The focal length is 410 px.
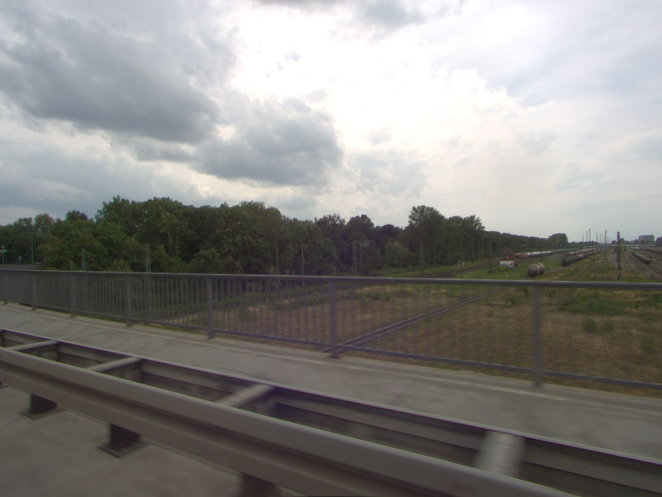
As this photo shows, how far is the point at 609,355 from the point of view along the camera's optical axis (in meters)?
36.3

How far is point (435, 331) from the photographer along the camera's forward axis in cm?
4799

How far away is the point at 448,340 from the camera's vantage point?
43.5 meters

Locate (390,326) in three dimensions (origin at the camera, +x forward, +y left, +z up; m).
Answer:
(54.13, -8.05, -10.06)

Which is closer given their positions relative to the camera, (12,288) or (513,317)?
(12,288)

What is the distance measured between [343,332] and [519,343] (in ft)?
63.7

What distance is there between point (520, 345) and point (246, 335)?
99.3 feet

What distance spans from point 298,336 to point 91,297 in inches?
1559

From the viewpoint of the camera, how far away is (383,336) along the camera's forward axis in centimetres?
4604

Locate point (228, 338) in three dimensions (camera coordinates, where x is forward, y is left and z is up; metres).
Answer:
(46.48, 11.76, -9.96)

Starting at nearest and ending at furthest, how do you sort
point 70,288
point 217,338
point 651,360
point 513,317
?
1. point 70,288
2. point 651,360
3. point 217,338
4. point 513,317

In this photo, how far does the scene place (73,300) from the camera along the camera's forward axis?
9117 millimetres

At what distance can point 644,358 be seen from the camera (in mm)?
35600

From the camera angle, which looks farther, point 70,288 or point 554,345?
point 554,345

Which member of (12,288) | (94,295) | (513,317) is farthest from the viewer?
(513,317)

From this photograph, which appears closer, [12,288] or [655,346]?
[12,288]

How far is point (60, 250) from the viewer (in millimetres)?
75097

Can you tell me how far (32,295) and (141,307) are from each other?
17.6 ft

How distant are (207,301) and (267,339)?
1606 inches

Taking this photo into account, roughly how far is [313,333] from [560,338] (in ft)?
89.3

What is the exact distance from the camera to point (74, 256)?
75805 millimetres

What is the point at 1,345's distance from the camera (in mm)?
4477

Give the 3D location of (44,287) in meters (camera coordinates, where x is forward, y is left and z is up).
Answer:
(10.15, 7.17, -0.92)
